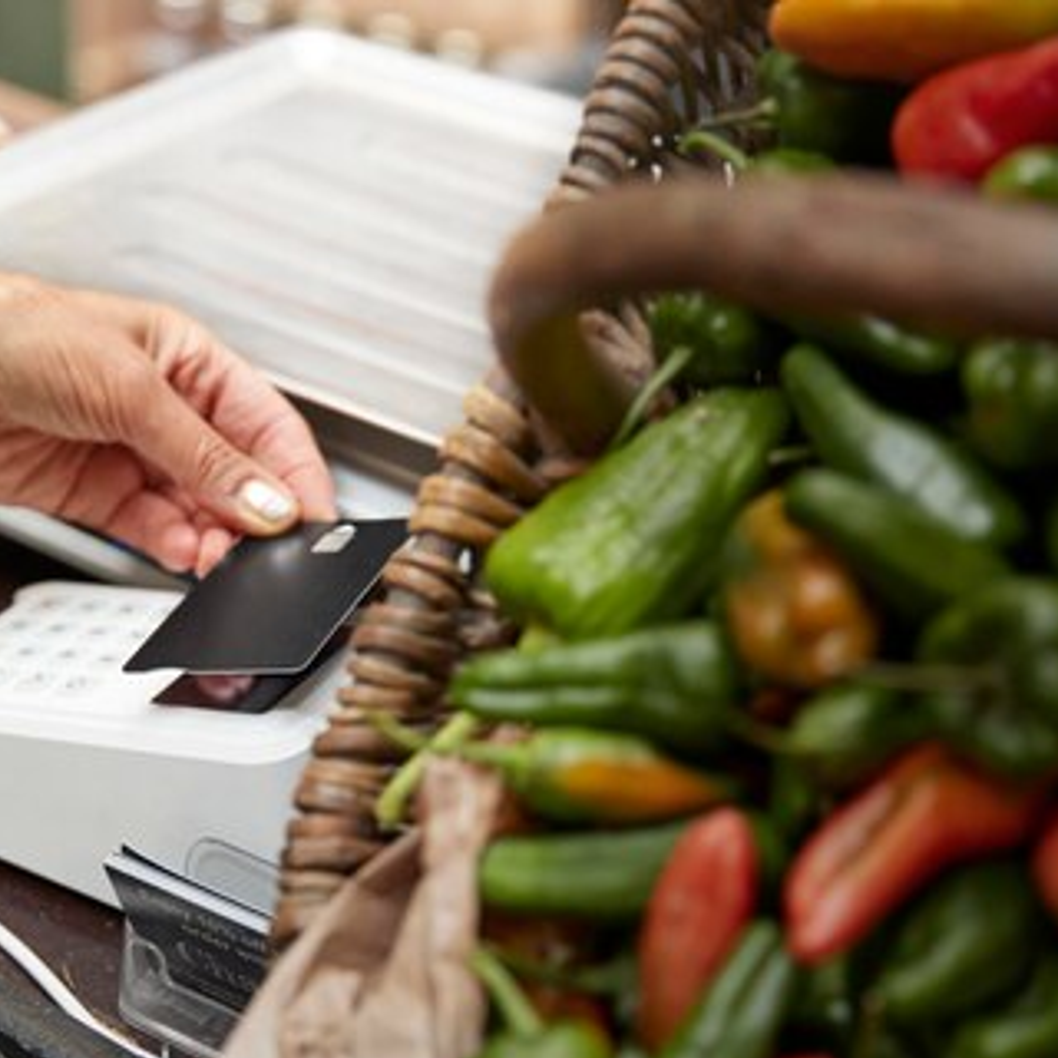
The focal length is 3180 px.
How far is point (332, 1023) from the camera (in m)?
0.800
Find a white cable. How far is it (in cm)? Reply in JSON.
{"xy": [4, 930], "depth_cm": 99.9}
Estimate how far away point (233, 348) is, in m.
1.111
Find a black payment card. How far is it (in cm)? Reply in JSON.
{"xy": [272, 600], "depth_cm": 98.6}
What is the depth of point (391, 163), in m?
1.241
